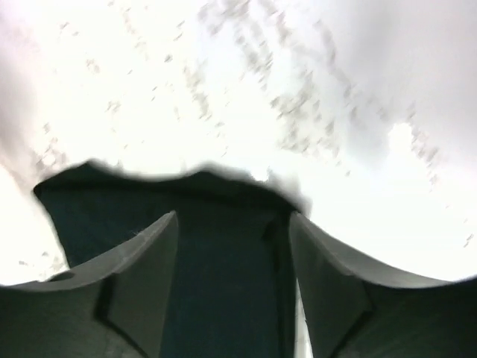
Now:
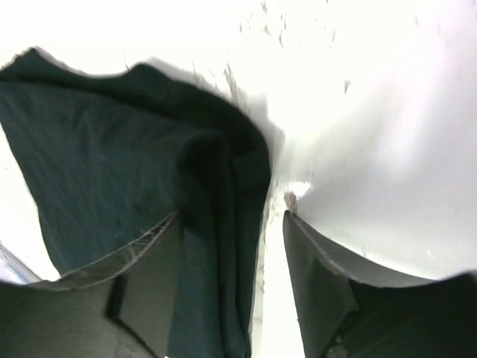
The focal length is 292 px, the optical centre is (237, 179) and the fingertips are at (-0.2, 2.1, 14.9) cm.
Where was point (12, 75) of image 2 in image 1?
[66, 182]
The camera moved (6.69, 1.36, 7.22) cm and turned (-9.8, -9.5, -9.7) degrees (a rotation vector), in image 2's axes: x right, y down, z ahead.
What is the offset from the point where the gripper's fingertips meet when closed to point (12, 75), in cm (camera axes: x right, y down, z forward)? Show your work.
Match in image 1: (66, 182)
Lens distortion: small
With the camera's turn undone = (66, 182) rotated by (9.8, 9.5, 9.7) degrees = (129, 110)
Parallax in x = 129 − 12 = 117 px
Pixels from centre = 129 − 237 = -108 px
Depth = (focal length × move right − pixels from centre × move ahead) / parallax = (292 × 6.69 − (-108) × 7.22) / 117 = (1953.48 − (-779.76)) / 117 = 2733.24 / 117 = 23.4 cm
Right of the camera ≈ -18.3 cm
Down from the camera ≈ -8.4 cm
Offset = (right, down, depth) − fingertips = (-18.3, -8.4, 23.4) − (-0.2, 2.1, 14.9) = (-18.1, -10.5, 8.5) cm
Between the fingers? no
